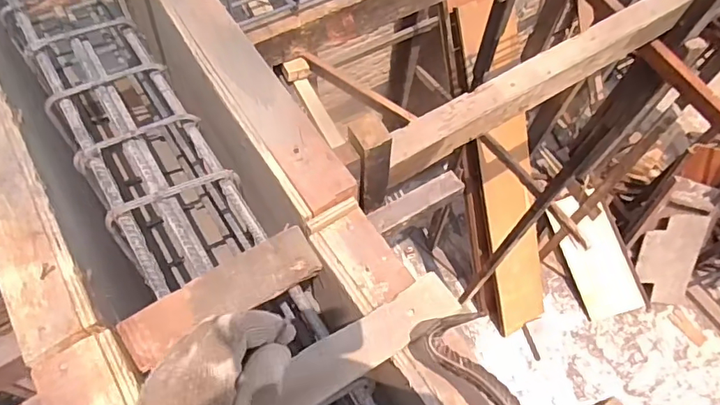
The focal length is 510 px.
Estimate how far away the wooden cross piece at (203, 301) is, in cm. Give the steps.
Endpoints: (126, 349), (310, 245)
Actual size ~ 21.1 cm
Size in pixels = sqrt((310 - 126)**2 + (349 - 245)**2) = 211 px
Depth = focal length * actual size / size in pixels = 510 * 21.1 / 211 = 51.0 cm
